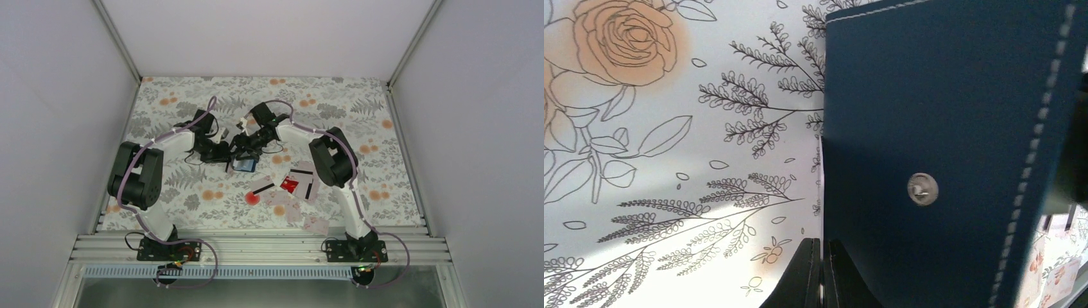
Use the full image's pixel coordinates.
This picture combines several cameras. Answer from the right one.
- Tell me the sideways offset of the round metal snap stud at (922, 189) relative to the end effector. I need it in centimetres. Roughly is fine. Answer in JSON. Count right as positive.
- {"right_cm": 3}
